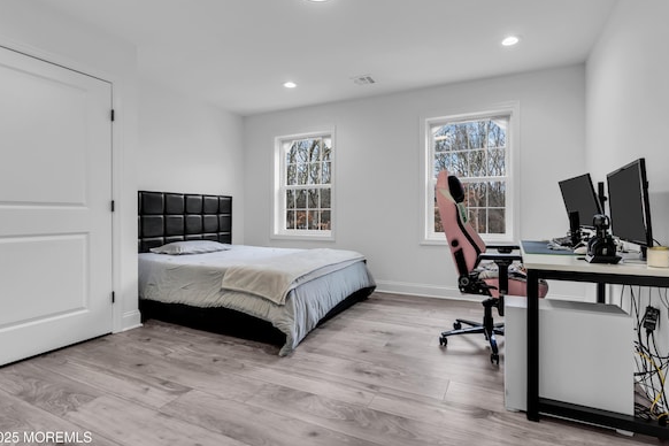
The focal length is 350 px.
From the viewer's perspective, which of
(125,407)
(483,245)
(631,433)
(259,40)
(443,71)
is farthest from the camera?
(443,71)

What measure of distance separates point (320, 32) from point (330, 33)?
86 millimetres

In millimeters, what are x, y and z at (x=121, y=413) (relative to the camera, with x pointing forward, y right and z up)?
(1765, -1042, -930)

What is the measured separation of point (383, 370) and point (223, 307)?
54.7 inches

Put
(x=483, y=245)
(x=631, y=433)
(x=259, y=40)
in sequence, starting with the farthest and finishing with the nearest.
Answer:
(x=259, y=40), (x=483, y=245), (x=631, y=433)

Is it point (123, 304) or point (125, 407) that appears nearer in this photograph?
point (125, 407)

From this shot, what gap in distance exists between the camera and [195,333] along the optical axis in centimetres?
296

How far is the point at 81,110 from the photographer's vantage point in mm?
2653

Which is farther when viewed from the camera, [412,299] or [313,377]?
[412,299]

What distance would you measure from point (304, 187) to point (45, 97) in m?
3.01

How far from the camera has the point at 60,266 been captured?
8.45 feet

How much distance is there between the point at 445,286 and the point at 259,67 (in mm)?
3121

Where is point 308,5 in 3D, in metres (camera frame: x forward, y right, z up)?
(2.44, -0.18, 1.55)

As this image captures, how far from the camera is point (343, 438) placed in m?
1.55

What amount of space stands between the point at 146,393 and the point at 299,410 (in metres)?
0.87

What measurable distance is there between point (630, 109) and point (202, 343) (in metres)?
3.38

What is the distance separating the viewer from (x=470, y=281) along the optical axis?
244 centimetres

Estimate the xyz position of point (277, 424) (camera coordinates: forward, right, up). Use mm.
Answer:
(1654, -262, -937)

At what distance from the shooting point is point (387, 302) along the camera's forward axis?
384 centimetres

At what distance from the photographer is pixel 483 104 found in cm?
376

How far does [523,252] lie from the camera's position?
6.87ft

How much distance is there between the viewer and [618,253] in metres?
1.96

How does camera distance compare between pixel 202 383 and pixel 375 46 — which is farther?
pixel 375 46
